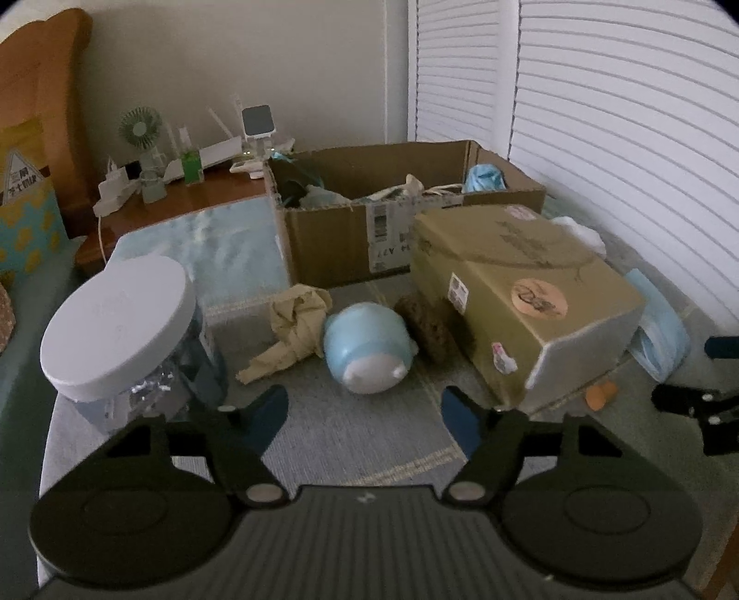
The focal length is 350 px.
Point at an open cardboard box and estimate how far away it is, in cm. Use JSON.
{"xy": [342, 231], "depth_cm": 22.8}
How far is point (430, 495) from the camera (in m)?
0.060
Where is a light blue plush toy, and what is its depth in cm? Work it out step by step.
Location: (365, 351)
Endpoints: (346, 307), (389, 388)
Apparent size = sqrt((389 - 346)^2 + (388 - 307)^2) = 92 px
Real size ≈ 4.6 cm
Depth = focal length * real size / apparent size = 350 * 4.6 / 92 = 17.5 cm
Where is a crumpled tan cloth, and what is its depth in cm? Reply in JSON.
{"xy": [296, 330], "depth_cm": 19.5}
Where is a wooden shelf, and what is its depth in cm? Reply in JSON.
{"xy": [185, 194], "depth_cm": 60.0}
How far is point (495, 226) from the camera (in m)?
0.202
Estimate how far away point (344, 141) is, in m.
0.893
